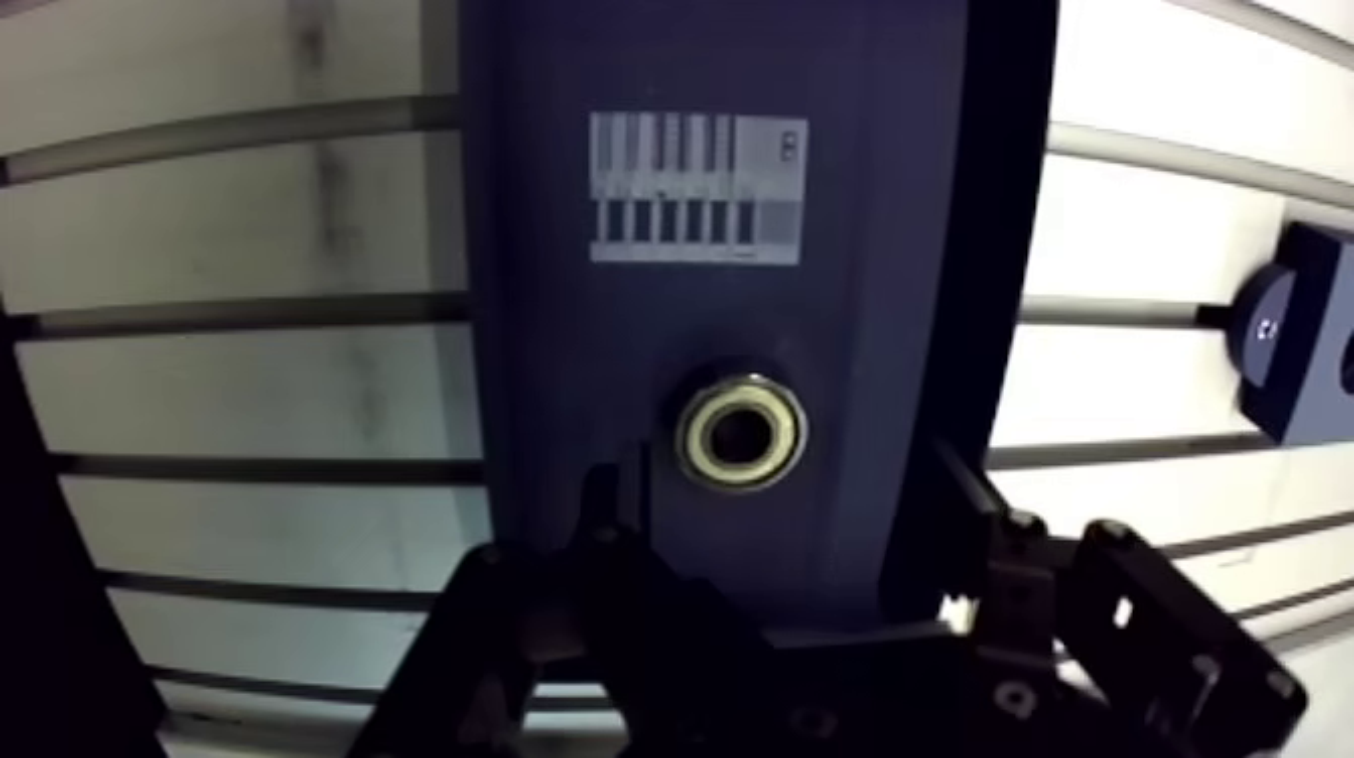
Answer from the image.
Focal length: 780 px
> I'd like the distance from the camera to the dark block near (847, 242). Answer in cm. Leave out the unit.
18.4
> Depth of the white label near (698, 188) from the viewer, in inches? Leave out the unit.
6.9
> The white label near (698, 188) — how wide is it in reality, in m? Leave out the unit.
0.036
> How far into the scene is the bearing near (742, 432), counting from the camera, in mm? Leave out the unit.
202
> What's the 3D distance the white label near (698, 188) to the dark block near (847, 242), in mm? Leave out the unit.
40
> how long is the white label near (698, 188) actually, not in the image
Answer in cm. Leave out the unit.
5.1
